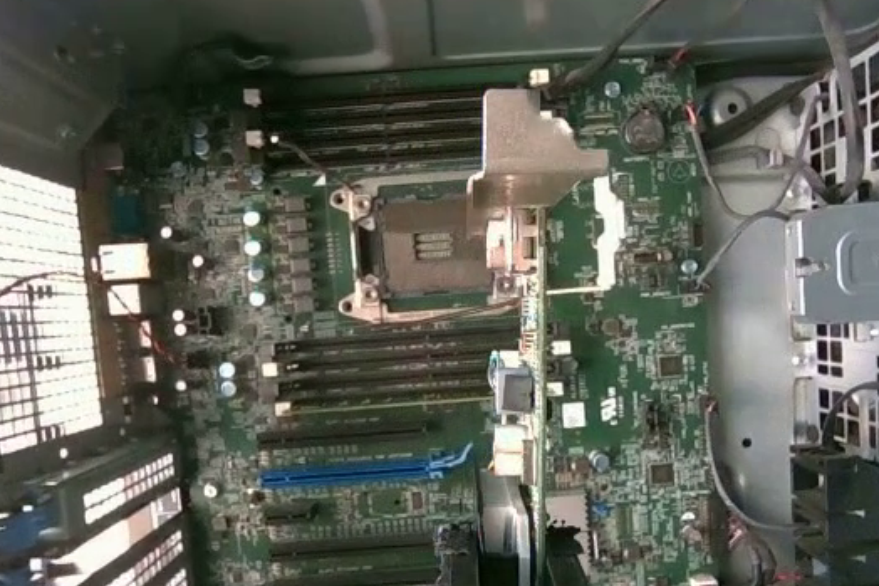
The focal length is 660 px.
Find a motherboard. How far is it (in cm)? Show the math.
Position in the image: (384, 341)
Edges: (175, 363), (703, 330)
Apparent size = sqrt((703 - 175)^2 + (363 - 330)^2) = 529 px
Actual size: about 27.9 cm
Distance = focal length * actual size / apparent size = 660 * 27.9 / 529 = 34.8 cm
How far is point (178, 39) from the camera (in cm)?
29.3
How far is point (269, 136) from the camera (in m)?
0.336
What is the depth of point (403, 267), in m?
0.346
